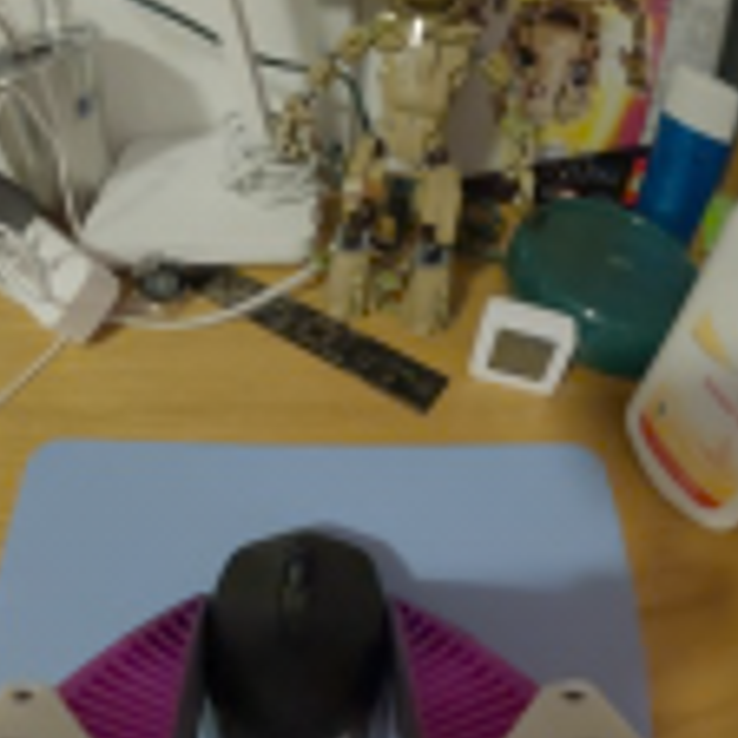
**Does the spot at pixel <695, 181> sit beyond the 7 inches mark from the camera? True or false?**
True

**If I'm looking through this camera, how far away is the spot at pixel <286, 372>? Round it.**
Around 0.28 meters

